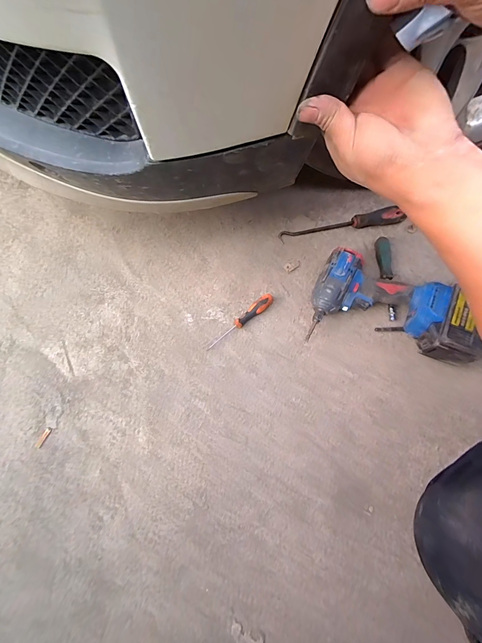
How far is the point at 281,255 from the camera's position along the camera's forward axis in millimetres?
614

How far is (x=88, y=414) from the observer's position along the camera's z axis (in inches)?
20.19

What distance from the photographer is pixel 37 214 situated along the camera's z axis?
61.7 cm

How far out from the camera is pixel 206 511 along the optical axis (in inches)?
18.63

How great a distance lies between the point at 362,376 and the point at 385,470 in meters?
0.15

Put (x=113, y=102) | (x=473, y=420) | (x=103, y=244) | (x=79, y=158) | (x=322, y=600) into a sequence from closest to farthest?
(x=113, y=102) < (x=79, y=158) < (x=322, y=600) < (x=473, y=420) < (x=103, y=244)

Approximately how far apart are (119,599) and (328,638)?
0.29m

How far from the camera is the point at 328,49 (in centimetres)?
22.7

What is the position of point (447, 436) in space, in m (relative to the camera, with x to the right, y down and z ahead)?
(0.344, 0.191, 0.501)

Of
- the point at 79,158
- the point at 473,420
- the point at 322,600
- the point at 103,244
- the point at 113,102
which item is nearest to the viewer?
the point at 113,102

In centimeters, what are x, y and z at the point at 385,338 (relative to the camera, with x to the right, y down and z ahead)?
(26.7, 3.1, 55.6)

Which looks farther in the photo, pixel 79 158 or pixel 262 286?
pixel 262 286

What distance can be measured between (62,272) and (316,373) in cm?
52.2

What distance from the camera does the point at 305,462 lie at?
19.89 inches

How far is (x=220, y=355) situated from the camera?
0.56 m

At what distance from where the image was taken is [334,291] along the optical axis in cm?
52.4

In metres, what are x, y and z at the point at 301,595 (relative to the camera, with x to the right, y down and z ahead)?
(0.086, 0.394, 0.432)

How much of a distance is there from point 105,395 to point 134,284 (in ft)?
0.70

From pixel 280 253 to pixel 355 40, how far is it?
15.64 inches

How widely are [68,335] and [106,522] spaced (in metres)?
0.32

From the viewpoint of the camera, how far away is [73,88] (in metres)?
0.27

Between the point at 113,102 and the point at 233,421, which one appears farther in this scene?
the point at 233,421

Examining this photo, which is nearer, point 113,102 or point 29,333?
point 113,102
